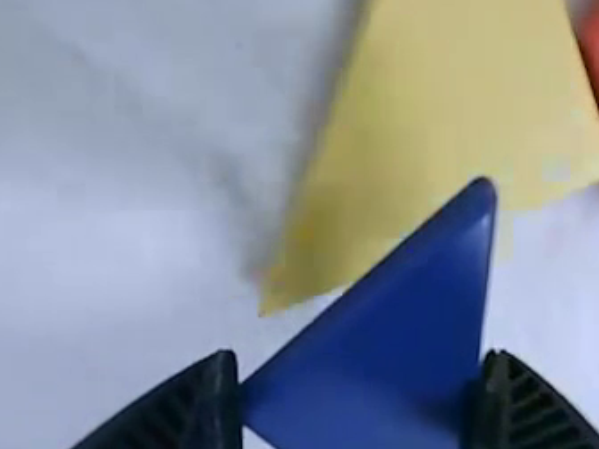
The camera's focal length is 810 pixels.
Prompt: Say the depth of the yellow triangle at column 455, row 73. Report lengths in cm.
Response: The yellow triangle at column 455, row 73 sits about 13.5 cm away.

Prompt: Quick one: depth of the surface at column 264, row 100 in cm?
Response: It's roughly 14.8 cm from the lens.

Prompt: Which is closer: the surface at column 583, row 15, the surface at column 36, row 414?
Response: The surface at column 583, row 15 is in front.

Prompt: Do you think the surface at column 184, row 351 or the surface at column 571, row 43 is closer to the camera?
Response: The surface at column 571, row 43, it seems.

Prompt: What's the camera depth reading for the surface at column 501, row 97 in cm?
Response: Roughly 13.7 cm from the viewpoint.

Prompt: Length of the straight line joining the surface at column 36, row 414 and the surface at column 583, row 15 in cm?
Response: Close to 14.0 cm.

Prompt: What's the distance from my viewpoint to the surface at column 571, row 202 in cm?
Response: 15.4 cm.

